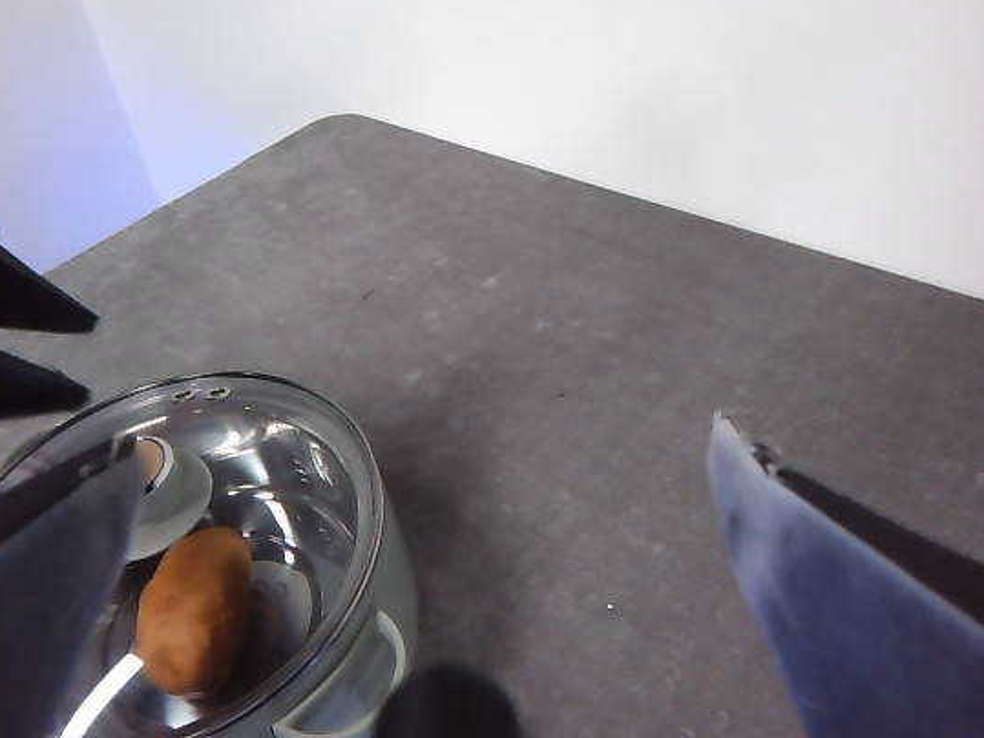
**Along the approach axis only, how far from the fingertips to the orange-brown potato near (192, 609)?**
23.7 cm.

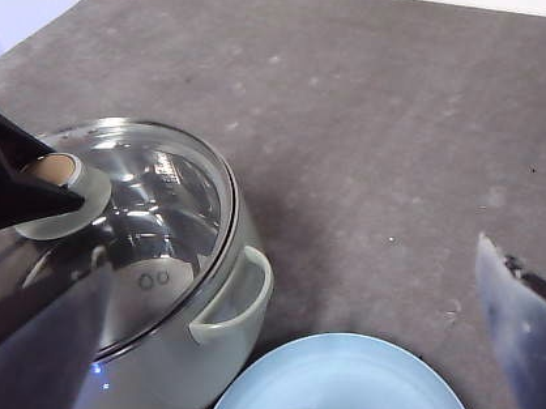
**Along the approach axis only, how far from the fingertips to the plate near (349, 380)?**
25.1 cm.

